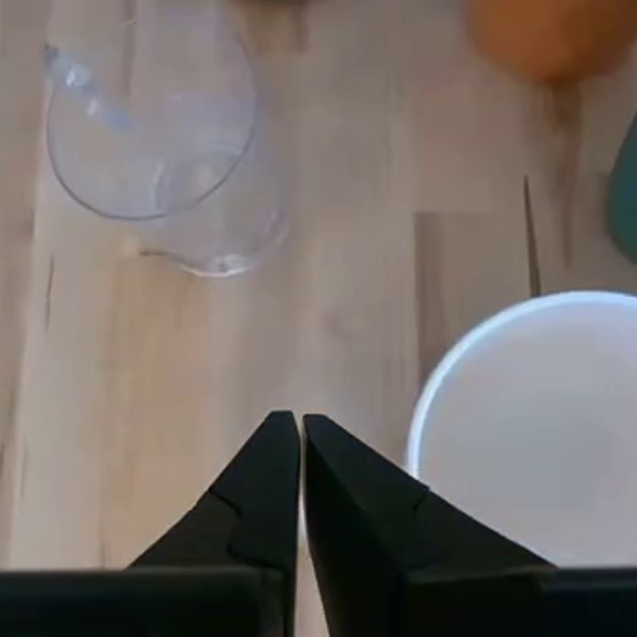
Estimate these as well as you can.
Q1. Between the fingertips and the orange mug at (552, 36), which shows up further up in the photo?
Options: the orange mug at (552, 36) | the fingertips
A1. the orange mug at (552, 36)

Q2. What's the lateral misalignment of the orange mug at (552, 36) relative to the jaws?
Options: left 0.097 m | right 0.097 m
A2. right 0.097 m

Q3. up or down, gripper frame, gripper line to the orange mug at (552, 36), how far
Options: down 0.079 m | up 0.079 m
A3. up 0.079 m

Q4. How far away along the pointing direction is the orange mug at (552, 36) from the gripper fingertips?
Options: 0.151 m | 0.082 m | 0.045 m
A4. 0.151 m

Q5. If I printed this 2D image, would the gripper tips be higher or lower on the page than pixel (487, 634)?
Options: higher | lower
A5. higher

